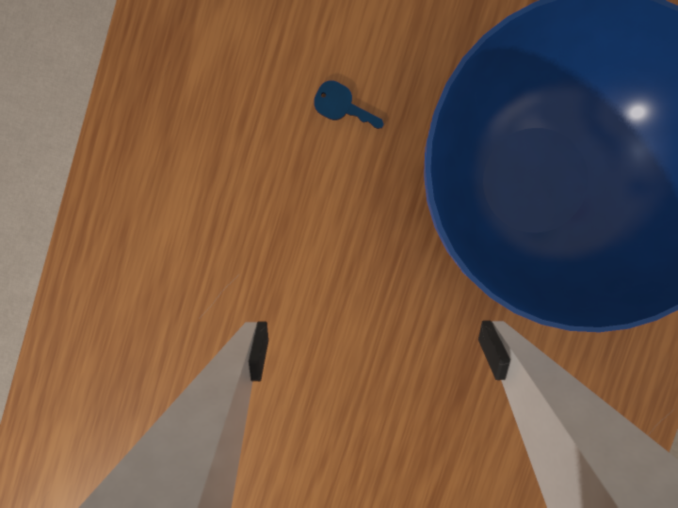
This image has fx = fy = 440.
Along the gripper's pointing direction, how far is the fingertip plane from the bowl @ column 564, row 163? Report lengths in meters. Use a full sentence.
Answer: The axial distance from the jaws to the bowl @ column 564, row 163 is 0.238 meters.
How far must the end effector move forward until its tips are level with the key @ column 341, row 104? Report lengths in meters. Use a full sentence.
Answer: In the gripper's forward direction, the gap from the tips to the key @ column 341, row 104 measures 0.263 meters.
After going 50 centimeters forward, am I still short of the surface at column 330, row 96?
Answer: no
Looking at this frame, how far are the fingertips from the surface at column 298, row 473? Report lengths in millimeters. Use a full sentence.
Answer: The surface at column 298, row 473 lies roughly 295 millimeters from the fingertips.
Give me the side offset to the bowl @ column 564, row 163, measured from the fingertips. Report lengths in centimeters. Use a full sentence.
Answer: With respect to the gripper tips, the lateral displacement of the bowl @ column 564, row 163 is 16.7 centimeters right.
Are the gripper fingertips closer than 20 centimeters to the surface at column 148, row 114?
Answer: no
